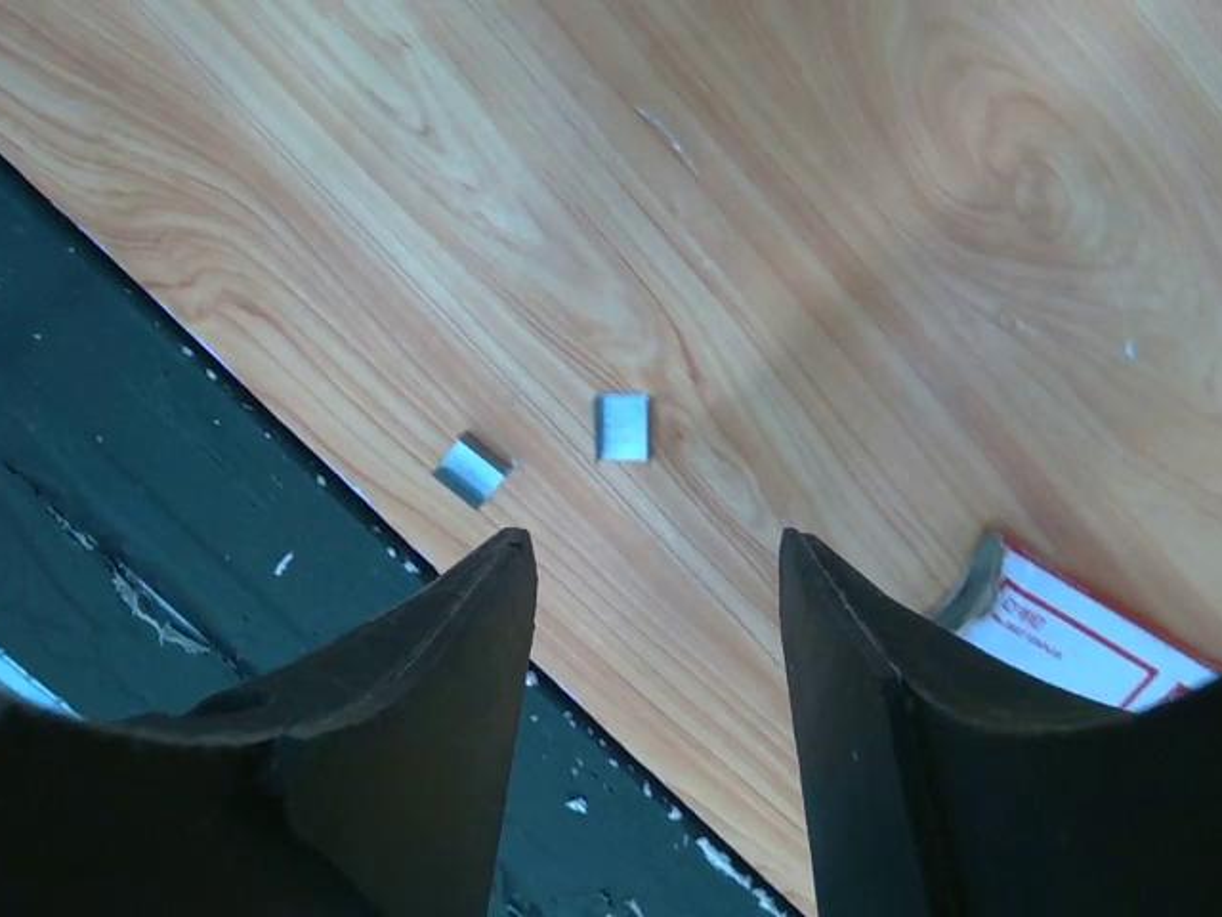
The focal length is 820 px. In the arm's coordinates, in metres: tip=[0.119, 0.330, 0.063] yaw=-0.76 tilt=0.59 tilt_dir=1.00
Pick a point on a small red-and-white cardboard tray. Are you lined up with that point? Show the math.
Small red-and-white cardboard tray: at (1049, 629)
Spot straight below the gripper: (661, 465)
Gap right in the image ≈ 0.091 m
Gap up in the image ≈ -0.033 m
Image right, in the arm's axes = (cos(yaw), sin(yaw)) = (cos(-0.76), sin(-0.76)) = (0.725, -0.689)
Image up, in the arm's axes = (-sin(yaw), cos(yaw)) = (0.689, 0.725)
Move = gap right × image right + gap up × image up = 0.091 × (0.725, -0.689) + (-0.033) × (0.689, 0.725) = (0.043, -0.087) m
Goal = tip + move = (0.119, 0.330) + (0.043, -0.087) = (0.162, 0.243) m
Distance to move = √(0.043² + (-0.087)²) = 0.097 m
Lined up (within 0.02 m)? 0.097 ≥ 0.02, so no
